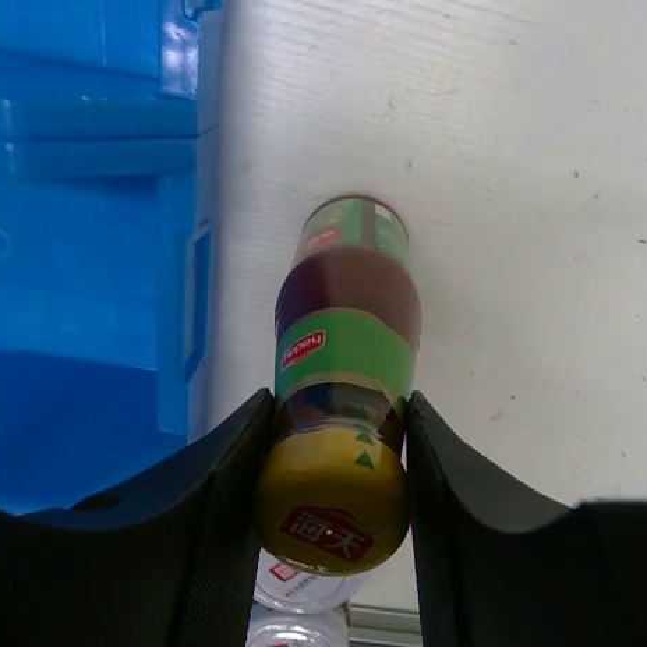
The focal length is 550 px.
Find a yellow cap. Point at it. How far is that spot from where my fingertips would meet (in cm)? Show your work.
Where the fingertips would meet: at (341, 404), depth ≈ 14.9 cm
Yellow cap: at (331, 494), depth ≈ 11.1 cm
Ahead = object depth - fingertip depth = 11.1 - 14.9 = -3.8 cm
Right of the fingertips ≈ 0.0 cm
Down from the fingertips ≈ 1.4 cm
Total distance = √(ahead² + right² + down²) = √((-3.8)² + 0.0² + 1.4²) = 4.0 cm
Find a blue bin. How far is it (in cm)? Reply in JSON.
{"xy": [67, 229], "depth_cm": 27.2}
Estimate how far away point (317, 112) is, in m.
0.251
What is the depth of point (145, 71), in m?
0.239
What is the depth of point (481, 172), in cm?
26.3
